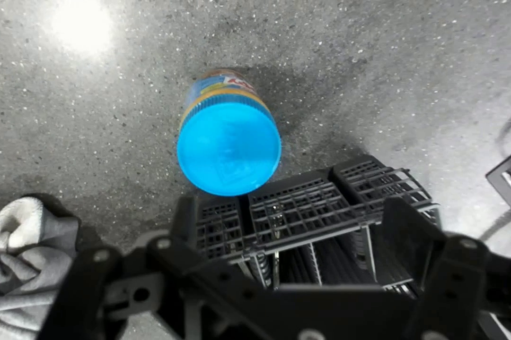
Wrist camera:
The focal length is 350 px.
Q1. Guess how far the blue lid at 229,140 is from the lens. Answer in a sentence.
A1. Looking through the camera, the blue lid at 229,140 is about 224 millimetres away.

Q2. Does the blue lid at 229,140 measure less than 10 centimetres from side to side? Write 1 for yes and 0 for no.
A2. 1

